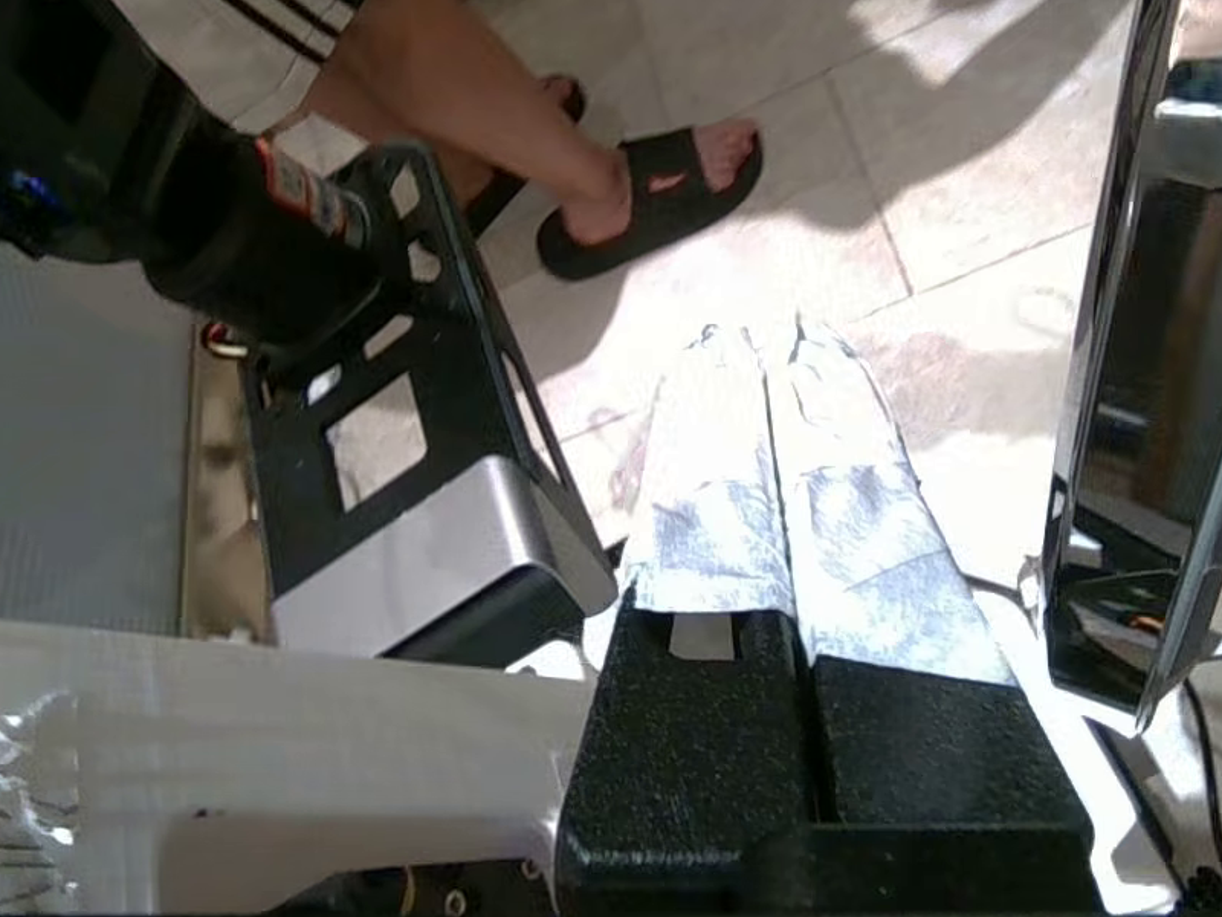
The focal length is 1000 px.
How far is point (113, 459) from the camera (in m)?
1.471
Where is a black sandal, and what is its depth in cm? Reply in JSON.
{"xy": [672, 211], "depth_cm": 130.1}
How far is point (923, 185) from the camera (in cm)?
120.9
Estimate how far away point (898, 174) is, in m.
1.233
